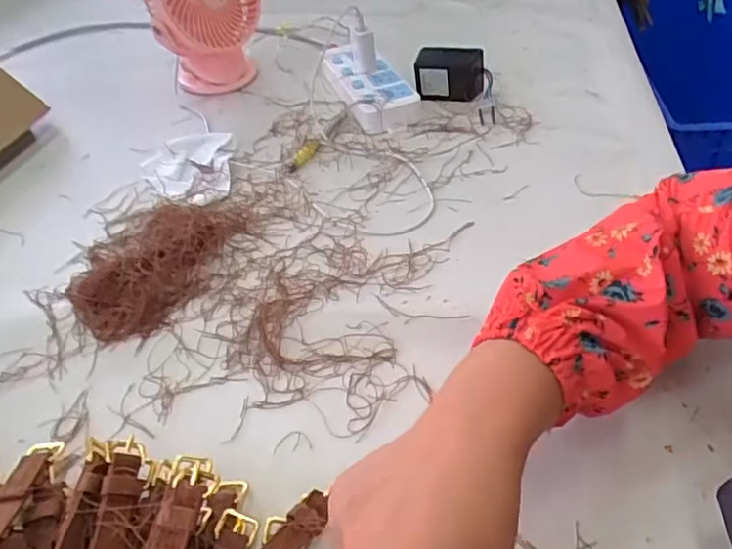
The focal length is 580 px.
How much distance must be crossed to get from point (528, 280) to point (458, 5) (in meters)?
0.717

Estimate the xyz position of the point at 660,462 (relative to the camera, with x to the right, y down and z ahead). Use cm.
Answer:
(17.4, 11.1, 33.4)

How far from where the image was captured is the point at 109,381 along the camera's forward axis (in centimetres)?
43.3

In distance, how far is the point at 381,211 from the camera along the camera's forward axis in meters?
0.536

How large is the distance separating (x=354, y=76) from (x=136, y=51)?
46.4cm

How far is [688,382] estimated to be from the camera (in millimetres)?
364

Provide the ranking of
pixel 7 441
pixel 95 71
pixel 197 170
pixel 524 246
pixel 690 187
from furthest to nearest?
pixel 95 71
pixel 197 170
pixel 524 246
pixel 7 441
pixel 690 187

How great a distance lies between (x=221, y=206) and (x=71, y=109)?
639mm

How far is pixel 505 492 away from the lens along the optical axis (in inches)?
9.94

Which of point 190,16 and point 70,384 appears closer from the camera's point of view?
point 70,384

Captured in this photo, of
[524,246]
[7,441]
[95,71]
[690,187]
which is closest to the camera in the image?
[690,187]

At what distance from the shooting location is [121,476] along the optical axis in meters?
0.331

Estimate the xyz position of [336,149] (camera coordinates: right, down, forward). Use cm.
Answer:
(-3.0, -13.2, 61.7)

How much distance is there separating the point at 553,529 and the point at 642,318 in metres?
0.125

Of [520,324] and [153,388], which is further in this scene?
[153,388]

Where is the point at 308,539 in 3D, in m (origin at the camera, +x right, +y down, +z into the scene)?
(-0.031, 0.146, 0.323)

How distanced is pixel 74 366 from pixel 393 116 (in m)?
0.393

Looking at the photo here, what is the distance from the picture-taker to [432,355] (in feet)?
1.347

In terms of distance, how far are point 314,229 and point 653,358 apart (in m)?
0.312

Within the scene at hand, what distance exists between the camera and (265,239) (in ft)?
1.721

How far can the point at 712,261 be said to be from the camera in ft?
1.003

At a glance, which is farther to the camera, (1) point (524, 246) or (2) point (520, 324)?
(1) point (524, 246)

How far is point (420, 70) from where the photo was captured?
2.167 ft
